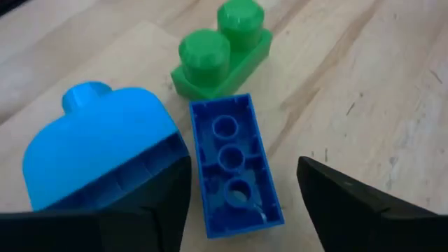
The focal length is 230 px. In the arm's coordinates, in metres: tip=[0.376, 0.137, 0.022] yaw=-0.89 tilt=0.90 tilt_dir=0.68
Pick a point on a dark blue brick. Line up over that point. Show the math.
Dark blue brick: at (234, 164)
Going straight down, the gripper lands at: (247, 166)
Offset right in the image ≈ -0.006 m
Offset up in the image ≈ -0.001 m
Image right, in the arm's axes = (cos(yaw), sin(yaw)) = (cos(-0.89), sin(-0.89)) = (0.629, -0.777)
Image up, in the arm's axes = (-sin(yaw), cos(yaw)) = (0.777, 0.629)
Move = offset right × image right + offset up × image up = -0.006 × (0.629, -0.777) + (-0.001) × (0.777, 0.629) = (-0.005, 0.004) m
Goal = tip + move = (0.376, 0.137) + (-0.005, 0.004) = (0.371, 0.141) m
Length of the move = √((-0.005)² + 0.004²) = 0.006 m
Lined up before the move (within 0.02 m)? 0.006 < 0.02, so yes
